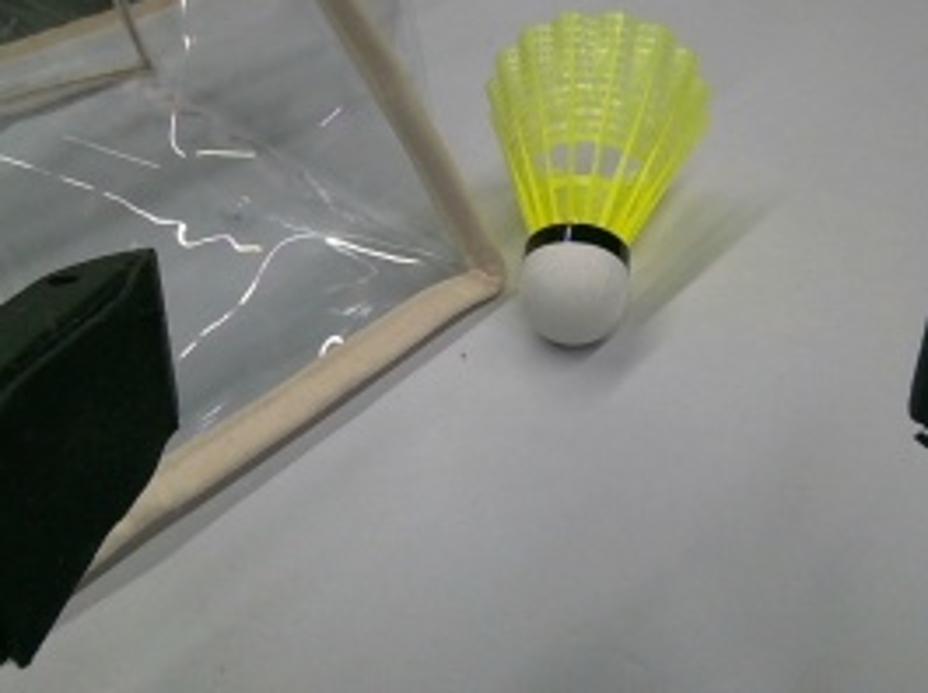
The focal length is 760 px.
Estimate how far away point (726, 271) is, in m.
0.21
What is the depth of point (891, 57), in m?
0.31
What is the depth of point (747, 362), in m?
0.18
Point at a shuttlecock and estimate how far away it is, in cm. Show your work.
Location: (597, 89)
Endpoints: (583, 15), (630, 284)
Span in pixels = √((630 − 583)² + (284 − 15)²) = 273 px
Physical span ≈ 7.3 cm
Depth = focal length × physical span / span in pixels = 760 × 7.3 / 273 = 20.3 cm
